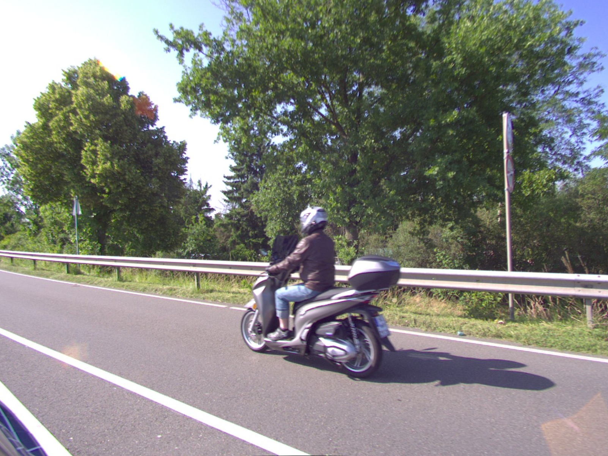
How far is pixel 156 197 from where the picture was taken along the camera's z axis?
19.3 meters

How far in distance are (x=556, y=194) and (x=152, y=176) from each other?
1719 cm

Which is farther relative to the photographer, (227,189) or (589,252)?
(227,189)

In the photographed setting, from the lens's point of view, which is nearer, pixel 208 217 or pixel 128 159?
pixel 128 159

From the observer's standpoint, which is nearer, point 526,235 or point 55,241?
point 526,235

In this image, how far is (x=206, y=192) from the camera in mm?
45620

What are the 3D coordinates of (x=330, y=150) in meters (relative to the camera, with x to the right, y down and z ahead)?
(0.74, -2.08, 10.44)

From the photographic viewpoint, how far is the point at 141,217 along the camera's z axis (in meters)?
17.5

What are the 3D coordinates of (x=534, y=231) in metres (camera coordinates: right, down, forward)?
(8.77, 0.13, 14.39)

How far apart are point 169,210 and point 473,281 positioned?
15.1 meters

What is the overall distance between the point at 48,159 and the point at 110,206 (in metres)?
3.84

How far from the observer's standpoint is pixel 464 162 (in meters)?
8.50

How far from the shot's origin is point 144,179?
1773 centimetres

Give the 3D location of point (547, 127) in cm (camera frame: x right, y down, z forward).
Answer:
(613, -246, 952)

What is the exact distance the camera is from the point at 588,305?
5032mm

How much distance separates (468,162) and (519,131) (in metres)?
2.44

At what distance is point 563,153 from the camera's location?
2379cm

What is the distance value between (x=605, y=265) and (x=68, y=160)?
2215 centimetres

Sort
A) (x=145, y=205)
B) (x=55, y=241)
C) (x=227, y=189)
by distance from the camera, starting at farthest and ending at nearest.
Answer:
(x=227, y=189) > (x=55, y=241) > (x=145, y=205)

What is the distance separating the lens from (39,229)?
2669 cm

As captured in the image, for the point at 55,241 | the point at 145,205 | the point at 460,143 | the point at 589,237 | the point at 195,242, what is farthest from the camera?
the point at 195,242

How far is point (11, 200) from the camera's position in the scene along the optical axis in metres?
28.5

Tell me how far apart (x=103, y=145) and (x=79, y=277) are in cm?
589
